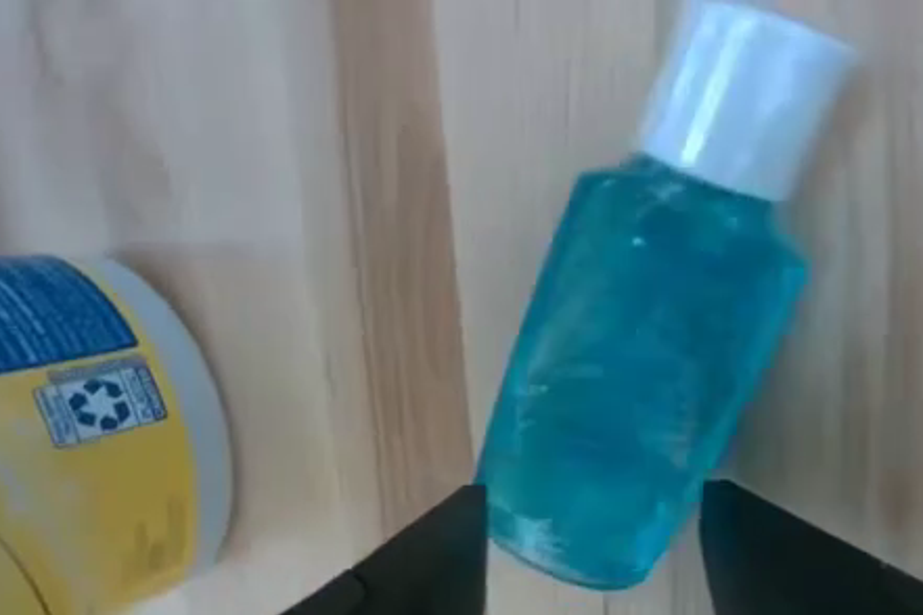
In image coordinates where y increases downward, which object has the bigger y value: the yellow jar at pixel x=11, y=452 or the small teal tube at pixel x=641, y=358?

the yellow jar

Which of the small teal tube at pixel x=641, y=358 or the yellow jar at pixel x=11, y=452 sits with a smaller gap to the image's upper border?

the small teal tube

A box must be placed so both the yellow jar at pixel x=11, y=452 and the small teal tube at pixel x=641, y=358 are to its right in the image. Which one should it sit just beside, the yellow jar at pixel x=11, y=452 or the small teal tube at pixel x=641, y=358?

the yellow jar

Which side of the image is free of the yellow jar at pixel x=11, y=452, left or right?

right

